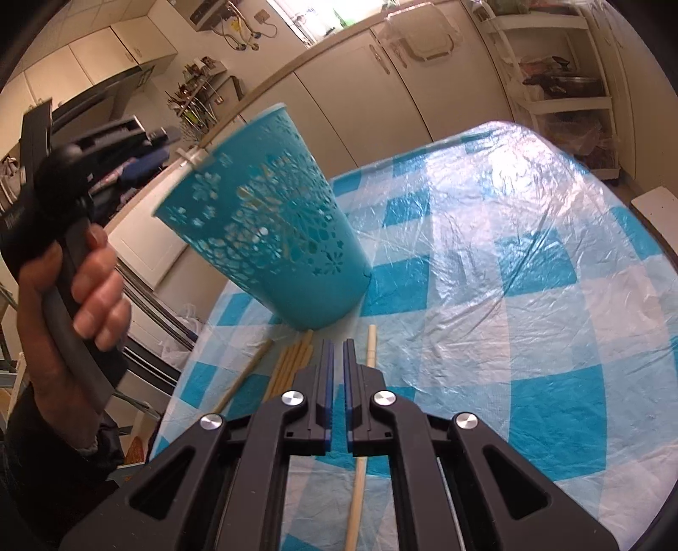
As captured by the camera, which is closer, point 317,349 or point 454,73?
point 317,349

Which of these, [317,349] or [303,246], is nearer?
[303,246]

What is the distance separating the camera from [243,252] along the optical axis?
15.7cm

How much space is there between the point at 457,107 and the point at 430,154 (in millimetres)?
723

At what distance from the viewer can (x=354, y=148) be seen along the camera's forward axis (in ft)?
3.423

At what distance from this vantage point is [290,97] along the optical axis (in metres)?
0.905

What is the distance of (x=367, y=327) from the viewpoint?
0.634 ft

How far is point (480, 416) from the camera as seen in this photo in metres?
0.106

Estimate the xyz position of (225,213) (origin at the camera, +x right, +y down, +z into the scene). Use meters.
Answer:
(-0.066, -0.041, 0.136)

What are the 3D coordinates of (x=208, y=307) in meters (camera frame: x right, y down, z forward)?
(-0.660, 0.118, 1.202)

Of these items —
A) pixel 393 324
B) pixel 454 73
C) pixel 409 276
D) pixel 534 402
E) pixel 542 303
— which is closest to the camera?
pixel 534 402

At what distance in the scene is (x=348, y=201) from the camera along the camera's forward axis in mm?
353

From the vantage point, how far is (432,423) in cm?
7.1

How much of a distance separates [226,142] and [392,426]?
0.484ft

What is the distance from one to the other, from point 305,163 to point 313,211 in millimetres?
33

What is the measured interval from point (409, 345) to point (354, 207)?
224 millimetres

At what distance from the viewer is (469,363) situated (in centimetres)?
13.0
